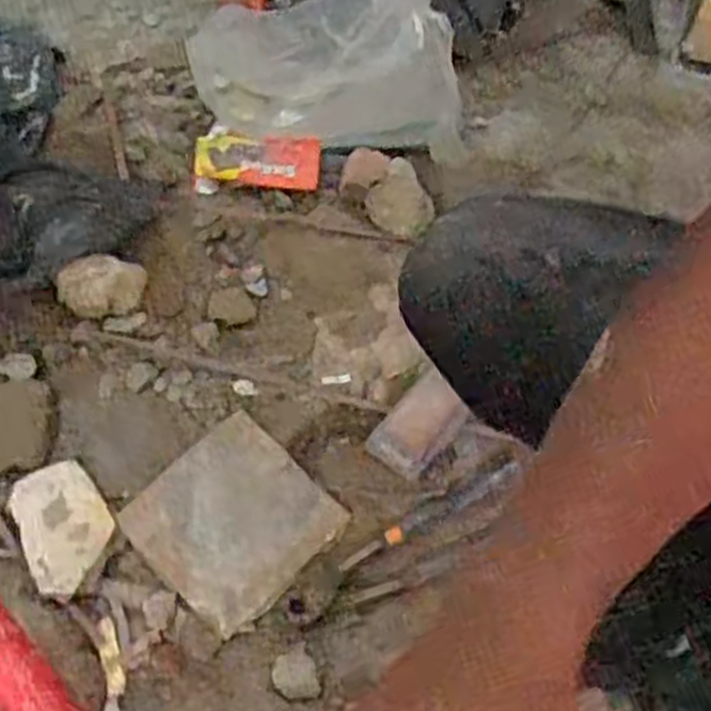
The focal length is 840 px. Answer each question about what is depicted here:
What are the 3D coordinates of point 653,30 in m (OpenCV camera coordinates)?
(0.357, -0.389, 0.989)

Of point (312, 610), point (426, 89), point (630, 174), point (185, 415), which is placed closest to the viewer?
point (312, 610)

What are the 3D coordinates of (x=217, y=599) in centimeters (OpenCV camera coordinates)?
(-10.8, 18.9, 66.7)

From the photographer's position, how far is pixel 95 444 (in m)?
0.72

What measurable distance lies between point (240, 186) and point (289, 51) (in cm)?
17.3

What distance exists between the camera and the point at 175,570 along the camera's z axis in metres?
0.68

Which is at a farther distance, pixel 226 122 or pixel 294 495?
pixel 226 122

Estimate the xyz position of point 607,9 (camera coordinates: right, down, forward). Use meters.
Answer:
(0.305, -0.419, 0.998)

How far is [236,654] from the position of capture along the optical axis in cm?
64.6

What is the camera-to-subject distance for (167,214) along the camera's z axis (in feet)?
2.71

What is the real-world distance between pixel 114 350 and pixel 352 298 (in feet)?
0.73

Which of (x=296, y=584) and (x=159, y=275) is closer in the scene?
(x=296, y=584)

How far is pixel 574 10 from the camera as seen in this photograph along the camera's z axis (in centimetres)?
102.9

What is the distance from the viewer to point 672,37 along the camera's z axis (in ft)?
3.25

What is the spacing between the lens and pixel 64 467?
0.70 metres

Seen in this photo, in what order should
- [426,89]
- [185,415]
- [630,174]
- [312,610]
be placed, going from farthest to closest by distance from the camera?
1. [630,174]
2. [426,89]
3. [185,415]
4. [312,610]

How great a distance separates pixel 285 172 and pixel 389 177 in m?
0.11

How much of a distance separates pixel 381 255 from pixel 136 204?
0.816 feet

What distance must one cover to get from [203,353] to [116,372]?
0.253 feet

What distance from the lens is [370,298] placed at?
79.5 cm

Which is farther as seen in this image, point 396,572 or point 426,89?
point 426,89

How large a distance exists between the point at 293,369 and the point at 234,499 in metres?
0.13

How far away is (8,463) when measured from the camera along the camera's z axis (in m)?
0.70
